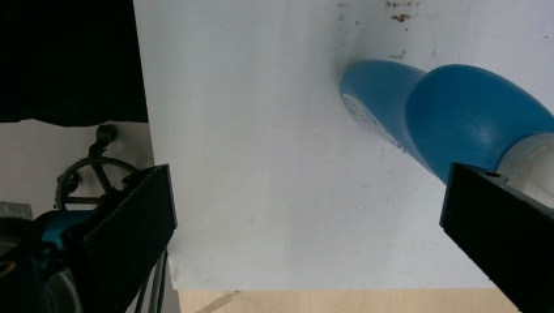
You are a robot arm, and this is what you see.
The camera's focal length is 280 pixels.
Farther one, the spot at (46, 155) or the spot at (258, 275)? I think the spot at (46, 155).
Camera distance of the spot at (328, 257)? About 34 cm.
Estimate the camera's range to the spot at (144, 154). Maybe 101 cm.
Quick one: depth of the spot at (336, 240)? Depth: 33 cm.
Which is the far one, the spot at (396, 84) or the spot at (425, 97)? Farther: the spot at (396, 84)
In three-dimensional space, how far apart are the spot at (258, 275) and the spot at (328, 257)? ~9 cm
